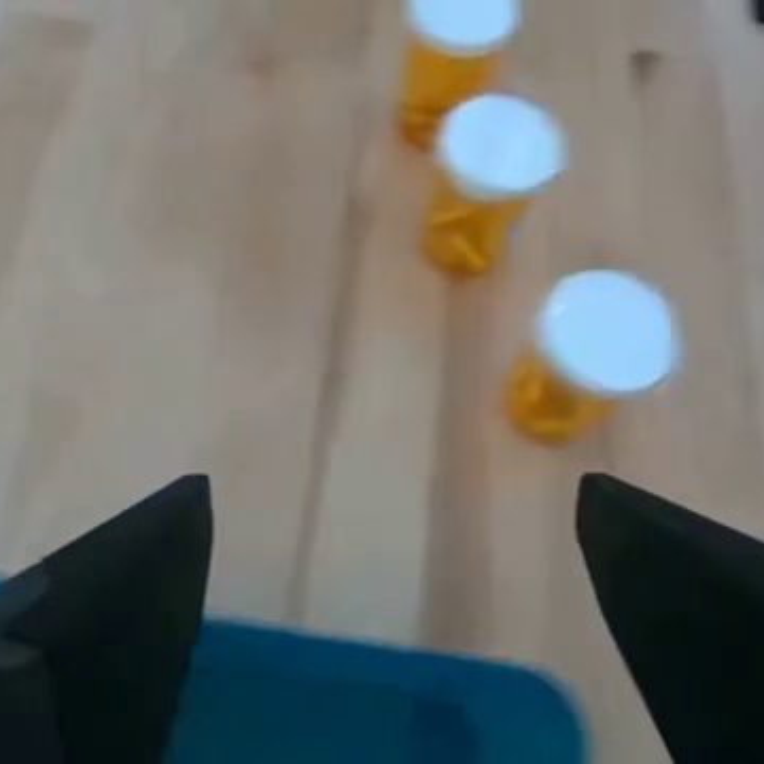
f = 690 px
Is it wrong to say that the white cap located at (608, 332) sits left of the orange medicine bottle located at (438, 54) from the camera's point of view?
yes
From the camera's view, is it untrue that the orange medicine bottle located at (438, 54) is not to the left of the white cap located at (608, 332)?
yes
